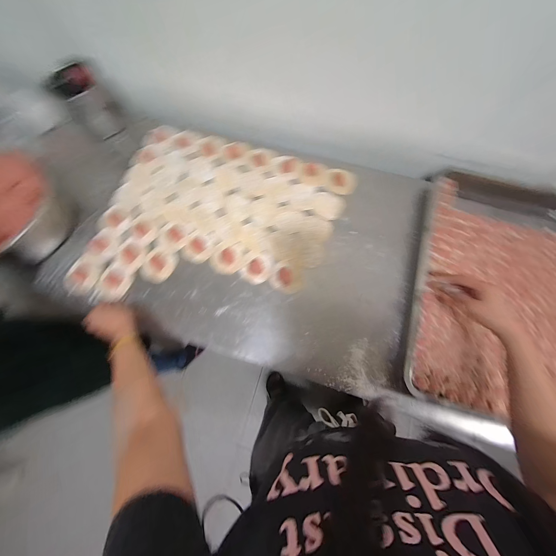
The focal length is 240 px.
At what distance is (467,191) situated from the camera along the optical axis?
63.1 centimetres

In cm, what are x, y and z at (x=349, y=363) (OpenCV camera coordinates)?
(16.0, 19.1, 53.3)

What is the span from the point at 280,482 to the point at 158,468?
141 millimetres

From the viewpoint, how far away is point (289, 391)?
118.8 centimetres

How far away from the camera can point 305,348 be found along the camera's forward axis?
0.54 metres

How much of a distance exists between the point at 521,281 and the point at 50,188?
1145 mm

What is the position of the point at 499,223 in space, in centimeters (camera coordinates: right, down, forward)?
(55.1, -13.6, 59.1)

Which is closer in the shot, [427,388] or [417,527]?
[417,527]

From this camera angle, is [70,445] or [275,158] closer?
[275,158]

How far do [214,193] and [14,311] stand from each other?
24.50 inches

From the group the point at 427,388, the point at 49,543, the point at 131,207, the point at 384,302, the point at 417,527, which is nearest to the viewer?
the point at 417,527

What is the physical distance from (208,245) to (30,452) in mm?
1487

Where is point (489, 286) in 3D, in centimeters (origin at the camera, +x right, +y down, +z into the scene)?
(49.3, 2.0, 55.1)

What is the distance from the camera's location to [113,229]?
0.63 meters

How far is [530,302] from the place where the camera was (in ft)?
1.75

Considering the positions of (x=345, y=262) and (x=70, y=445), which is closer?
(x=345, y=262)

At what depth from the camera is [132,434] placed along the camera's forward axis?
0.28 metres

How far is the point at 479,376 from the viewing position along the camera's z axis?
0.49 m

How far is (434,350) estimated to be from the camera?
506mm

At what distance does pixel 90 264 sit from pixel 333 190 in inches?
26.04

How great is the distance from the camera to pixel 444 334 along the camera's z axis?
517 millimetres

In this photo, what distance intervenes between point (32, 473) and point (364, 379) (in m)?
1.69

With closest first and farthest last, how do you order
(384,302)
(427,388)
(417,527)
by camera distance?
1. (417,527)
2. (427,388)
3. (384,302)
